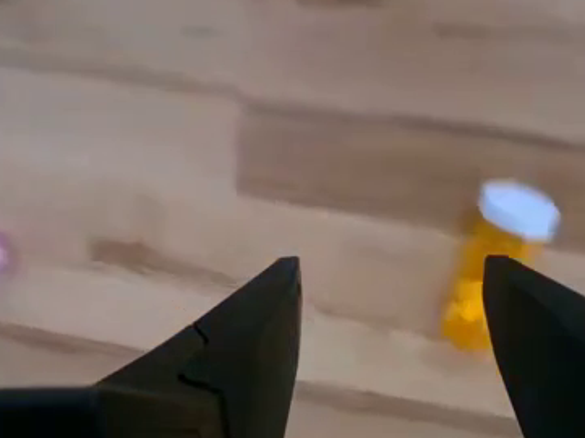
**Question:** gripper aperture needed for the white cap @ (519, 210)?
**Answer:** 2.9 centimeters

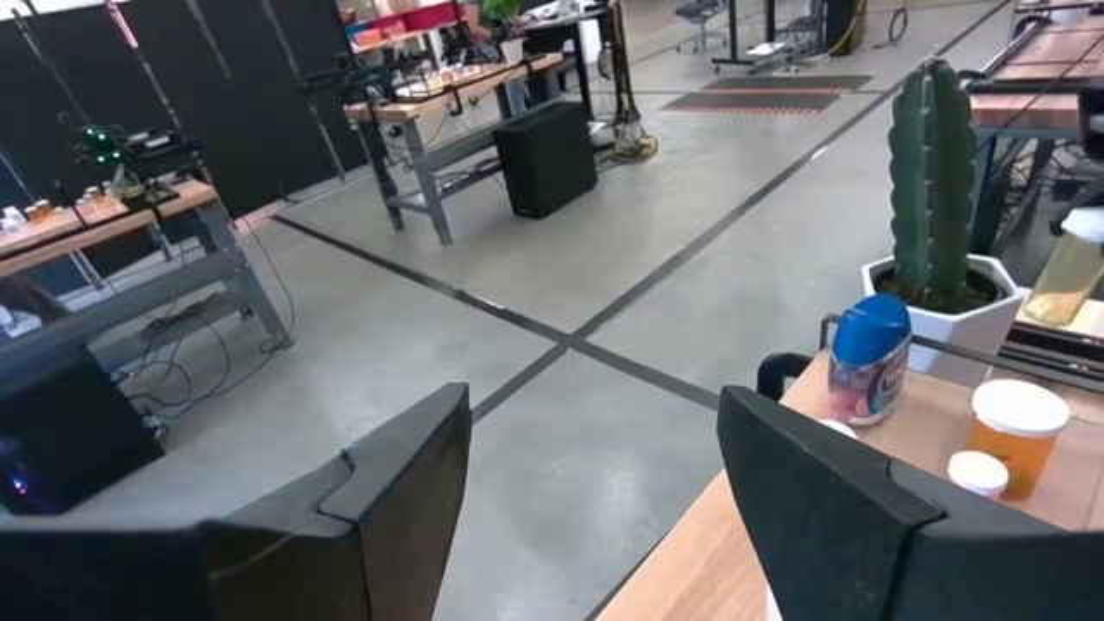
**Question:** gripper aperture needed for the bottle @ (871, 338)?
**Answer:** 5.3 centimeters

